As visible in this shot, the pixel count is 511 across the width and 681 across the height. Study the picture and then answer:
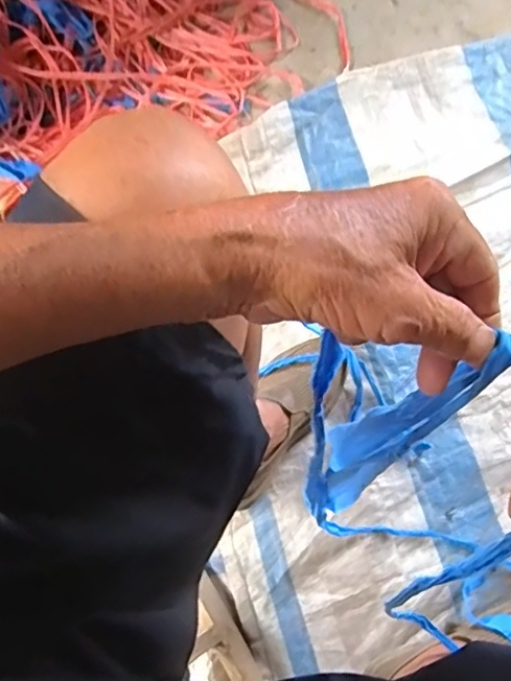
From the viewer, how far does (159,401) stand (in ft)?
1.069

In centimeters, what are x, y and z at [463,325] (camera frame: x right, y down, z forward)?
(9.5, -0.3, 26.1)

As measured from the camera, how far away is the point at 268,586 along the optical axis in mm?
712

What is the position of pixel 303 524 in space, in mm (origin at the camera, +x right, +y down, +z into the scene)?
(67, 253, 746)

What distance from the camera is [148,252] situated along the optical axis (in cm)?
23.2

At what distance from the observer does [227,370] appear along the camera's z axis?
37.2 cm

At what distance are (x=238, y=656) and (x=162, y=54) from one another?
3.180 ft

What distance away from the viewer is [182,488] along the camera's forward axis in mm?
361

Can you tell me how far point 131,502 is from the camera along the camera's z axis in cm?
34.2

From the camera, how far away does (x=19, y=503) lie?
1.025 ft

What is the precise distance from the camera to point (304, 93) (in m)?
1.024

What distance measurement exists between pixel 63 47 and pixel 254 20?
1.063 ft

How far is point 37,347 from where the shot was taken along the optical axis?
0.266 meters

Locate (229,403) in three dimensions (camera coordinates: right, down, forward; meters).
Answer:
(-0.014, 0.046, 0.375)
